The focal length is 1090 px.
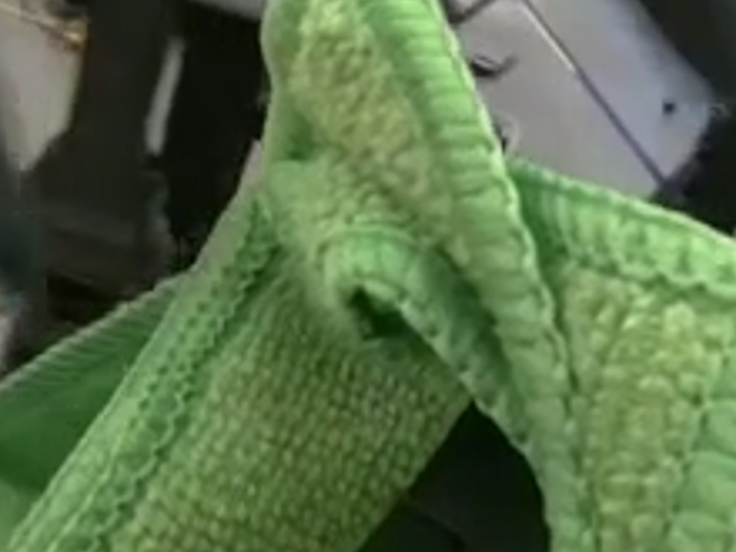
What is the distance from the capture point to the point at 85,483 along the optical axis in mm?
98

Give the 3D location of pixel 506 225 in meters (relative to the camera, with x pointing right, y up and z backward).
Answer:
(0.010, 0.004, -0.079)

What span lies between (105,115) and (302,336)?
50.6 cm

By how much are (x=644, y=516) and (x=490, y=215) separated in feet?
0.078

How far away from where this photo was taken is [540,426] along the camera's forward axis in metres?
0.071

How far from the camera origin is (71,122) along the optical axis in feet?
1.907

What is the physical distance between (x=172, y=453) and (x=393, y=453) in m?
0.020

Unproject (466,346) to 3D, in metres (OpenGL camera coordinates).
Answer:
(0.007, -0.005, -0.078)

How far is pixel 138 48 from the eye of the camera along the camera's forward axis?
0.552 metres

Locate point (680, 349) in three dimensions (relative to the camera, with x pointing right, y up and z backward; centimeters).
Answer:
(2.1, -0.5, -7.0)

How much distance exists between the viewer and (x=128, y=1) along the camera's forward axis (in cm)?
53.4

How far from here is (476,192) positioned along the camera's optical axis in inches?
3.20

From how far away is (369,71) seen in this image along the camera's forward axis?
0.292 ft

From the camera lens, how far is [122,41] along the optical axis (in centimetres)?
54.8

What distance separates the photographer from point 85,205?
60.4 centimetres
